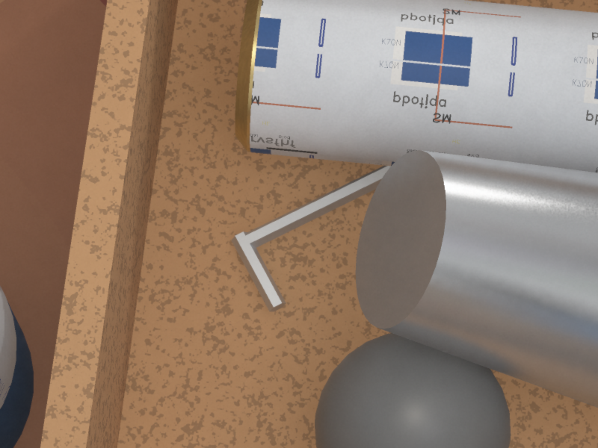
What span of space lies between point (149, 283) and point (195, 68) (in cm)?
7.5

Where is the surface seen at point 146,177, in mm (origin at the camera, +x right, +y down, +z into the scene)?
(-47, -14, 578)

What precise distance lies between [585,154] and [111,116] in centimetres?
14.2

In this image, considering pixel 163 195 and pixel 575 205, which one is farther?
pixel 163 195

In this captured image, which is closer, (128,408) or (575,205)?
(575,205)

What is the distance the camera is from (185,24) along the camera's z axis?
616 mm

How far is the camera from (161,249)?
1.939ft

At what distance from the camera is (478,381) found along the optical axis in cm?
52.7

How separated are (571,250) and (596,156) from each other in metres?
0.07

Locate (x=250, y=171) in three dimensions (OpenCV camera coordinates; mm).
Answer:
(-16, -17, 600)

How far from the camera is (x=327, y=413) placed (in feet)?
1.74

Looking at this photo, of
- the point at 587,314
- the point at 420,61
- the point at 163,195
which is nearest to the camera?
the point at 587,314

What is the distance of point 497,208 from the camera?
0.50 metres

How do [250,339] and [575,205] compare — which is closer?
[575,205]

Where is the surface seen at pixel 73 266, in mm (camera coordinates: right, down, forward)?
(-62, 12, 514)

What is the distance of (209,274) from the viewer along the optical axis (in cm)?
58.8

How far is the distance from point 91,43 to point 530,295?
193 mm

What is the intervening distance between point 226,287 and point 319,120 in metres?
0.07

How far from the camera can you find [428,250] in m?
0.49

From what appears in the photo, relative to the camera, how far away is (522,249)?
0.49 metres

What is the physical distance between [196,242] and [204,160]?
0.091 ft

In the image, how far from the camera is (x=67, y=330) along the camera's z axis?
508mm

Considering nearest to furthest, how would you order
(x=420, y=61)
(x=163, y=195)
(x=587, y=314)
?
(x=587, y=314), (x=420, y=61), (x=163, y=195)
